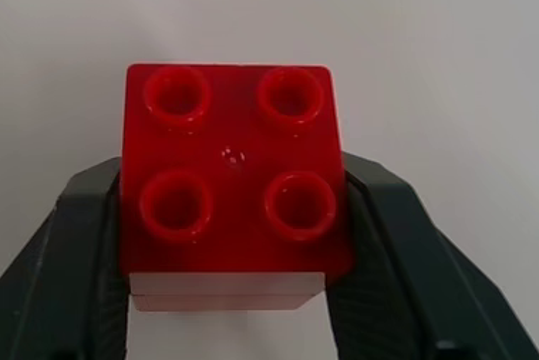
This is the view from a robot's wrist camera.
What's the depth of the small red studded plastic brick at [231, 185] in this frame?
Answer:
around 78 mm
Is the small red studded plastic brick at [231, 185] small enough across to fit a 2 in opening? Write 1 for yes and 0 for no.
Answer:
1
